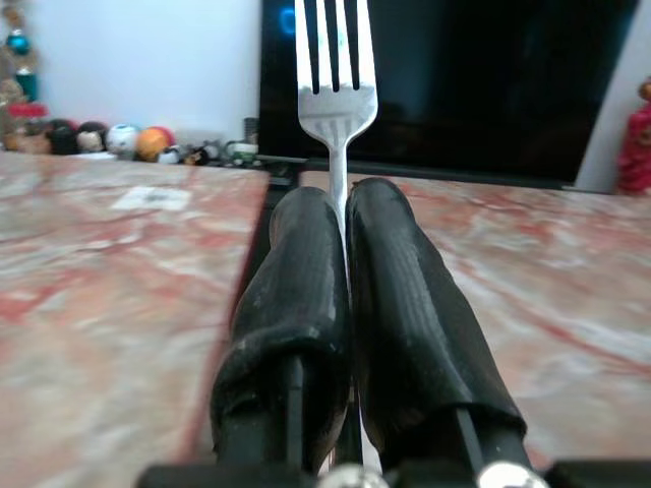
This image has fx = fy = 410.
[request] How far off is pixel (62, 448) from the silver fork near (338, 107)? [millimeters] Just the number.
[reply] 259
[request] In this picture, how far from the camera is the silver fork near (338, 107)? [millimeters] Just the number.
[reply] 115
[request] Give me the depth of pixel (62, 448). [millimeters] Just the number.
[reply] 243
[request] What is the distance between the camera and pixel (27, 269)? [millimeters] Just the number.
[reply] 417
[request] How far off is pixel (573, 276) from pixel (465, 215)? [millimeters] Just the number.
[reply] 207
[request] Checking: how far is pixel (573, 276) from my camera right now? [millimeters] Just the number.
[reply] 497
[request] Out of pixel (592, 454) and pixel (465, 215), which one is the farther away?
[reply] pixel (465, 215)
